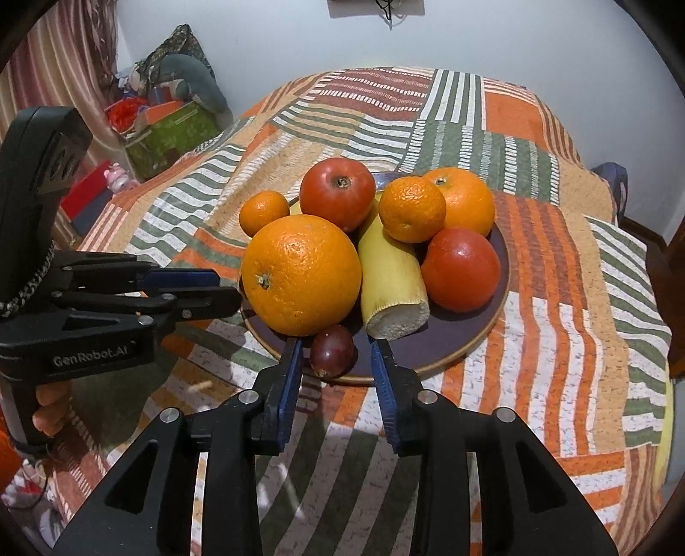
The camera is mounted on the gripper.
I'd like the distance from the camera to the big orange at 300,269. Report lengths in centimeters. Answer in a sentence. The big orange at 300,269 has a depth from the camera of 11.8 cm.
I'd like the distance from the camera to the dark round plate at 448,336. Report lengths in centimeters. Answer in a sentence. The dark round plate at 448,336 has a depth from the camera of 12.6 cm.
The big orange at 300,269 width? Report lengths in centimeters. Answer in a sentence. The physical width of the big orange at 300,269 comes out to 6.2 cm.
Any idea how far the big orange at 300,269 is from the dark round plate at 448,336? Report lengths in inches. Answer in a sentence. The segment joining the big orange at 300,269 and the dark round plate at 448,336 has a length of 3.2 in.
